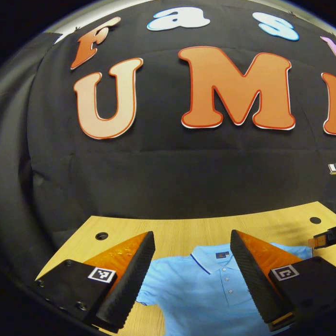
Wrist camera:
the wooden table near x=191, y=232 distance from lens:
50 cm.
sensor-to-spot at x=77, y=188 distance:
64 cm.
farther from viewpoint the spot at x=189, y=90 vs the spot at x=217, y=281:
The spot at x=189, y=90.
